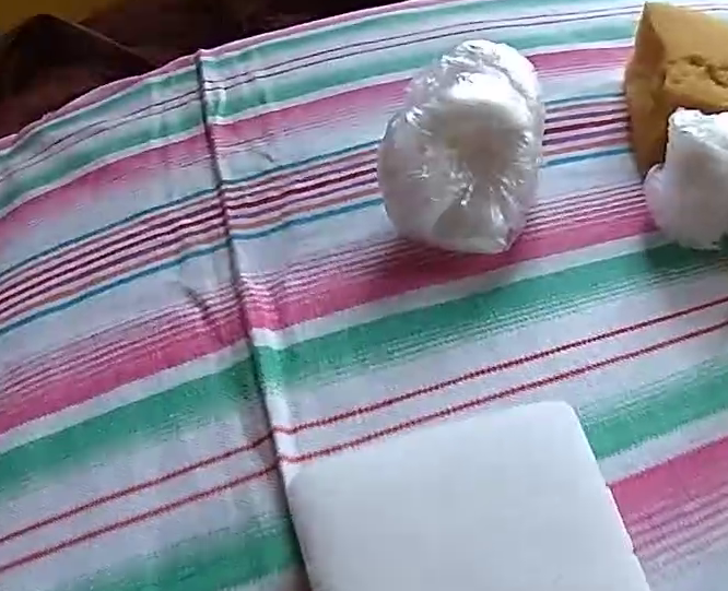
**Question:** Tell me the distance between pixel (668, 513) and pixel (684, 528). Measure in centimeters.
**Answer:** 0.5 centimeters

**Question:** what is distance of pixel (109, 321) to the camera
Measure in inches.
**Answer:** Looks like 7.4 inches.

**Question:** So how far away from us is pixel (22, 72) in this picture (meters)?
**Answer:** Roughly 0.472 meters.

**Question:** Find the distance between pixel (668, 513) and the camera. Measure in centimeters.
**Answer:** The depth is 12.7 centimeters.

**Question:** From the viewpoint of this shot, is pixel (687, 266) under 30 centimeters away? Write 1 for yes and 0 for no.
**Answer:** 1

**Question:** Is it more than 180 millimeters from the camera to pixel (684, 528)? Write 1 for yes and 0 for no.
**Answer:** 0

